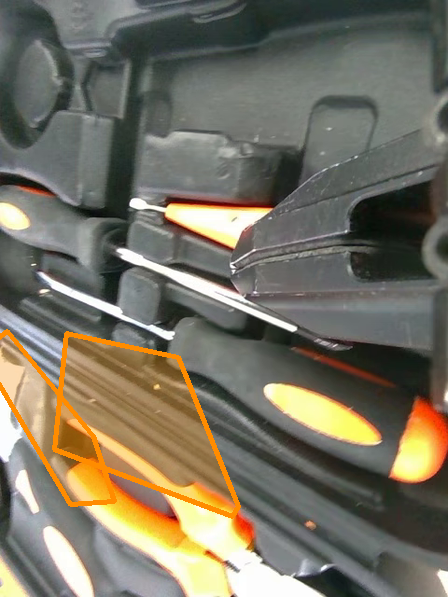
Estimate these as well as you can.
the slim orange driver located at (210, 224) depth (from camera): 11.4cm.
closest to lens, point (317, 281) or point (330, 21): Point (317, 281).
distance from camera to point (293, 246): 9.5cm.
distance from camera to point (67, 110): 14.4cm.
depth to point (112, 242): 14.4cm.
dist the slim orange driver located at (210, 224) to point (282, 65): 5.4cm.
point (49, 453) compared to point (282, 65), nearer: Point (282, 65).
